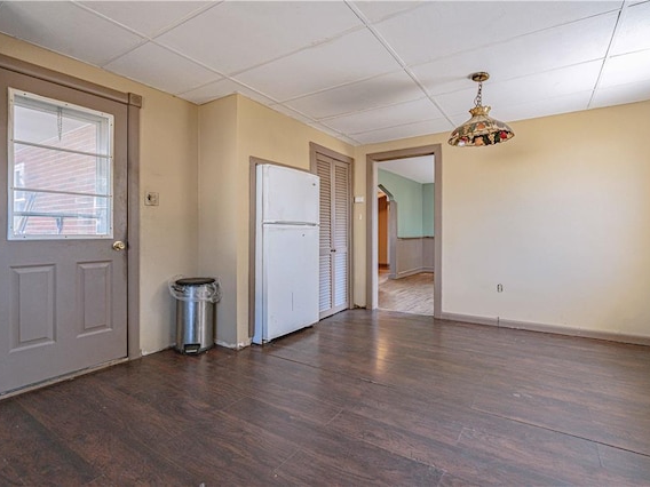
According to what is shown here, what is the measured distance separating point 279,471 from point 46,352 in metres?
2.04

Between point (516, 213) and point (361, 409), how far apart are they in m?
3.06

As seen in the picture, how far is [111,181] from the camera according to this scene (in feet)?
9.14

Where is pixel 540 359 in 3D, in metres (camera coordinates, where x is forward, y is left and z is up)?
(2.86, -1.91, -1.03)

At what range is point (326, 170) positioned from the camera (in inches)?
176

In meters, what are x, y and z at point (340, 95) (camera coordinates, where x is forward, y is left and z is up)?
(3.18, -0.15, 1.43)

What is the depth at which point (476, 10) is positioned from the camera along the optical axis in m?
1.95

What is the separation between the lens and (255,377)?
8.34ft

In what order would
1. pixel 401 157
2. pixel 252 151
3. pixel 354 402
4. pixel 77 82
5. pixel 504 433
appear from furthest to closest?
pixel 401 157 → pixel 252 151 → pixel 77 82 → pixel 354 402 → pixel 504 433

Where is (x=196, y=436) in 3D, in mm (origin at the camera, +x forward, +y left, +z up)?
(1819, 702, -1054)

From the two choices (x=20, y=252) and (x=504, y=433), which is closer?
(x=504, y=433)

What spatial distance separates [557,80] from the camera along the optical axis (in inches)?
111

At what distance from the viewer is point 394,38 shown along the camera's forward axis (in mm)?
2238

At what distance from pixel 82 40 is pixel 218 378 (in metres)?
2.58

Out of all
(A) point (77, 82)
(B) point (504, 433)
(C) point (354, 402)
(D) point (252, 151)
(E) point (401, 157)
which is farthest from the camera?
(E) point (401, 157)

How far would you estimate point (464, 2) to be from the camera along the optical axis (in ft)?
6.20

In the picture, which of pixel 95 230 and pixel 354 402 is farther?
pixel 95 230

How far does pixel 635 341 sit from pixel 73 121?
5504 mm

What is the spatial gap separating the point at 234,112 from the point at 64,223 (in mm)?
1687

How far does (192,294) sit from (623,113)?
4660 mm

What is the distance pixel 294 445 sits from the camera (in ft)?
5.70

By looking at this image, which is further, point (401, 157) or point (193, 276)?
point (401, 157)

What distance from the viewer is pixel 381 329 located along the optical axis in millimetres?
3828
